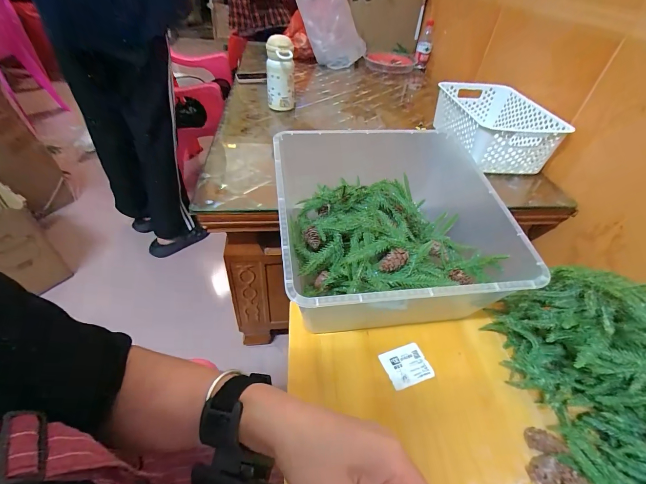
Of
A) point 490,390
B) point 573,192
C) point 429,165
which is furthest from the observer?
point 573,192

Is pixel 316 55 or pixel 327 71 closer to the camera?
pixel 327 71

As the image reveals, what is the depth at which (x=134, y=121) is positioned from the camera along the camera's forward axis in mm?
1130

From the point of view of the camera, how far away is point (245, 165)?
70.3cm

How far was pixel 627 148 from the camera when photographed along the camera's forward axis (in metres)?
0.583

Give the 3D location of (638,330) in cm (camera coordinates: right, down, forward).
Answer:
(35.5, 9.9, 35.0)

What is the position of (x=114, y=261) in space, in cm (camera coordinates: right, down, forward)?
(-92.5, 8.6, 137.8)

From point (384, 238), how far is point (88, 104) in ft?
4.131

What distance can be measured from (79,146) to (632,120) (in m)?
2.405

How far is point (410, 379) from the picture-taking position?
39.3 cm

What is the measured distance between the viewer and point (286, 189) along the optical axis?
547 millimetres

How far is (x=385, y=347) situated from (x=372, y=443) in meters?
0.234

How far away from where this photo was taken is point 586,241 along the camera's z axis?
0.647m

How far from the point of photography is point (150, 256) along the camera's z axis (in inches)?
55.12

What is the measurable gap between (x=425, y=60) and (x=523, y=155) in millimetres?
1068

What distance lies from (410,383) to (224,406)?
0.252 m

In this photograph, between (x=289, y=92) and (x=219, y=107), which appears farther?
(x=219, y=107)

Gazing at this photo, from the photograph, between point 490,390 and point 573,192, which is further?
point 573,192

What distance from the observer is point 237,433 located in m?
0.223

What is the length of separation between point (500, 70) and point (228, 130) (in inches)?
40.17

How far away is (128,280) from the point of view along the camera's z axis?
1415mm

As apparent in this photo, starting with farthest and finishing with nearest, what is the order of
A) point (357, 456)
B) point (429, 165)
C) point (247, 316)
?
point (247, 316)
point (429, 165)
point (357, 456)

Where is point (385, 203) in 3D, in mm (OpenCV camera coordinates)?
(85, -53, 424)
